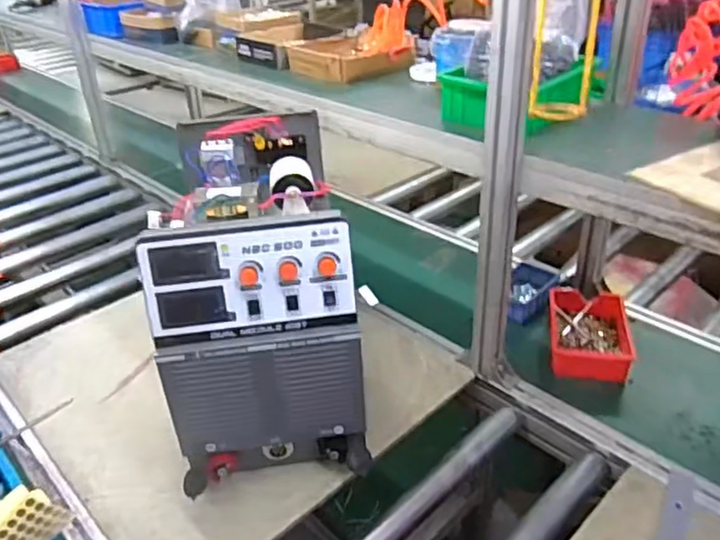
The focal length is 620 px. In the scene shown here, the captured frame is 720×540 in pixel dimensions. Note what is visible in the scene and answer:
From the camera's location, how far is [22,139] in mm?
2319

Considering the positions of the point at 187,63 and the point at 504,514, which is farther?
the point at 187,63

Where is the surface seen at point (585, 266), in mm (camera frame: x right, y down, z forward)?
(469, -8, 1299)

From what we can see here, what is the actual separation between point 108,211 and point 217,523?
4.440 feet

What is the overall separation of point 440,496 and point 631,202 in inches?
19.36

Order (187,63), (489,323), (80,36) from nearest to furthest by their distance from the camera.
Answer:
(489,323) → (187,63) → (80,36)

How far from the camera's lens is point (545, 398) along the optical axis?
105.7 cm

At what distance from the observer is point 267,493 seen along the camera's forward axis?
0.906 meters

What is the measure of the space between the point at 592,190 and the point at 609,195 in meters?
0.023

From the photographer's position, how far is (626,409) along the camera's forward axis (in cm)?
110.1

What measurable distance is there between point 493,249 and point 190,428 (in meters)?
0.517

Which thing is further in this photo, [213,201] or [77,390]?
[77,390]

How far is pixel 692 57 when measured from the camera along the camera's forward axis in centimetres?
103.7

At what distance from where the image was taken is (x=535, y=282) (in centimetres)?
129.6

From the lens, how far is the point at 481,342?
3.545 ft

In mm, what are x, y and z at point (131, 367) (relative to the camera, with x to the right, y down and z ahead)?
(-425, 181, 1159)

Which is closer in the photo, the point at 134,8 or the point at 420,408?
the point at 420,408

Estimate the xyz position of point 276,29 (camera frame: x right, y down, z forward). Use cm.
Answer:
(-20.2, -57.8, 150.0)

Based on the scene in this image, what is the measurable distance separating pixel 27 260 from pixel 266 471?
1254 mm

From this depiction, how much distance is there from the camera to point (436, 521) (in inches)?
48.31

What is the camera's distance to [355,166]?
212.1cm

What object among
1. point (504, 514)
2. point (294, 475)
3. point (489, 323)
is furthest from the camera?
point (504, 514)

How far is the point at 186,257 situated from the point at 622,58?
796 millimetres
